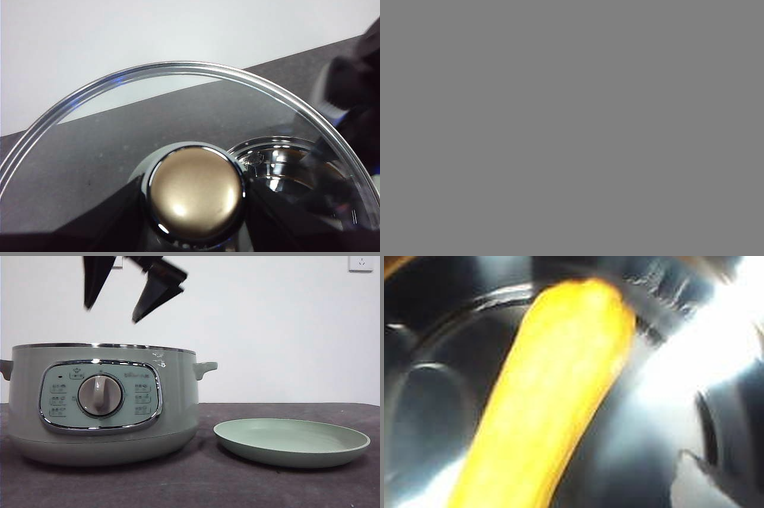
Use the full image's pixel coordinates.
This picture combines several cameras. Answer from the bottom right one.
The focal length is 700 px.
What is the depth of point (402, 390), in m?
0.299
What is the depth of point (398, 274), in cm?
27.9
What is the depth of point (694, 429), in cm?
29.0
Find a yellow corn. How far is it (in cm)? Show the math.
Position in the image: (527, 443)
Opposite edges: (470, 445), (556, 488)
Size in pixels = sqrt((556 - 470)^2 + (488 - 445)^2) = 96 px
Real size: about 3.2 cm
Distance = focal length * real size / size in pixels = 700 * 3.2 / 96 = 23.3 cm
